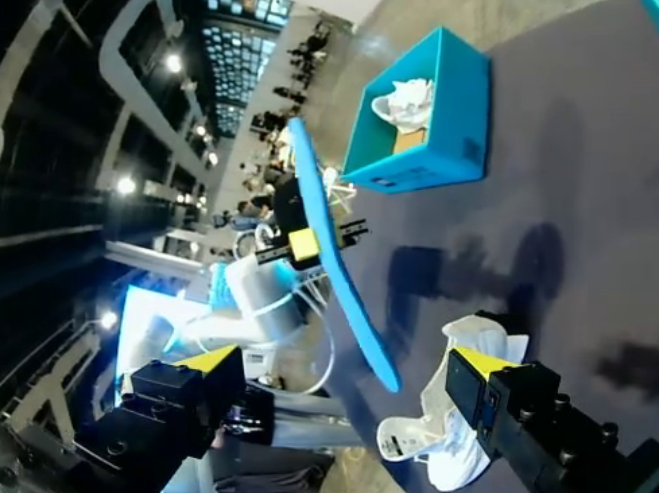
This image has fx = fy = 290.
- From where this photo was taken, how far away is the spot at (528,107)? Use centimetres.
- Approx. 35.7 cm.
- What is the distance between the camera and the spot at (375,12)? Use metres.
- Approx. 4.050 m.
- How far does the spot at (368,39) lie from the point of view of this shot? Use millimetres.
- Approx. 4003 mm.
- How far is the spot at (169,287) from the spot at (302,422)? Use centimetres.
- Approx. 524.2 cm.
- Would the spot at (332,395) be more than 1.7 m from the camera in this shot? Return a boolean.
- False
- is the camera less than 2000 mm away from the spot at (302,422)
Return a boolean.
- True
